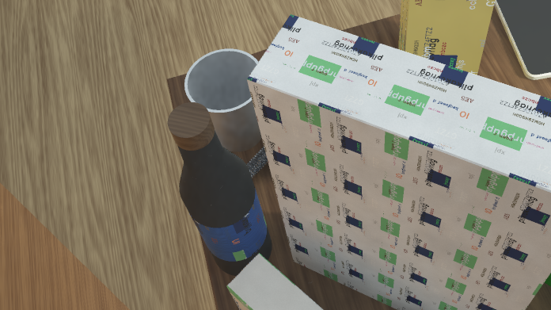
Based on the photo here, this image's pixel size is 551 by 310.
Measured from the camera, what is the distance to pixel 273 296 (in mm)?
519

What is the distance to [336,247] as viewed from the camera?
1.770ft

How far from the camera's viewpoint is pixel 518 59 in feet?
2.35

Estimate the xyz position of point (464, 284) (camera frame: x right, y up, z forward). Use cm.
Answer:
(13.9, -9.5, 46.8)

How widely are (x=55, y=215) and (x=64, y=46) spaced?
59.0 centimetres

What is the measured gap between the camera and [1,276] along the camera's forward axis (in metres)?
0.80

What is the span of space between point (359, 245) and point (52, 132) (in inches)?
59.63

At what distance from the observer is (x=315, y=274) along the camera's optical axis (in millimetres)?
621

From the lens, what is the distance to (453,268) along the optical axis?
17.92 inches

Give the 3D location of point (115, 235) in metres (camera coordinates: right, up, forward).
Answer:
(-0.409, -0.204, 1.650)

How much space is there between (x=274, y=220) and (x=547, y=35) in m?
0.38

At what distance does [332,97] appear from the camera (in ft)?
1.20

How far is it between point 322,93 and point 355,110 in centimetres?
2.2

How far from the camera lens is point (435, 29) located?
17.49 inches
